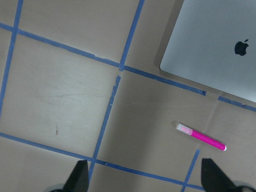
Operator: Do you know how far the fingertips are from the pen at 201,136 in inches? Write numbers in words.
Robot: thirteen inches
